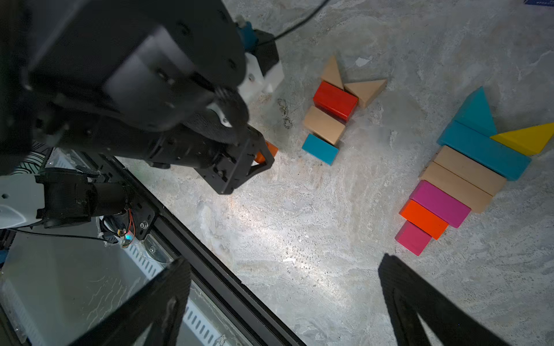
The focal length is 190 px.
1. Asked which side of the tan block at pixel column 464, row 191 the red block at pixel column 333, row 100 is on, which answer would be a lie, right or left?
right
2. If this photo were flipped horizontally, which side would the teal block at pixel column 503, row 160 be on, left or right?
left
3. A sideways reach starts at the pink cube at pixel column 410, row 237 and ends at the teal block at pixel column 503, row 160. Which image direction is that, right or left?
right
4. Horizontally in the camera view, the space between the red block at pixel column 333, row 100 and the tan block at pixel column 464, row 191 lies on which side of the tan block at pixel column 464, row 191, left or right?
left
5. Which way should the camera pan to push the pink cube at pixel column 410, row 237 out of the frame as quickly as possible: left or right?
left
